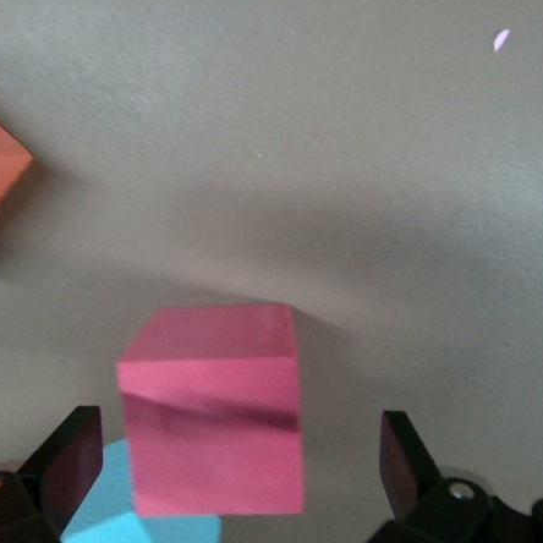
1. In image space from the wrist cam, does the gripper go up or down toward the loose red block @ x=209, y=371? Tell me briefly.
That's a move up.
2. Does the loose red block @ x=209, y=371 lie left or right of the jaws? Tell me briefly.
Hmm, left.
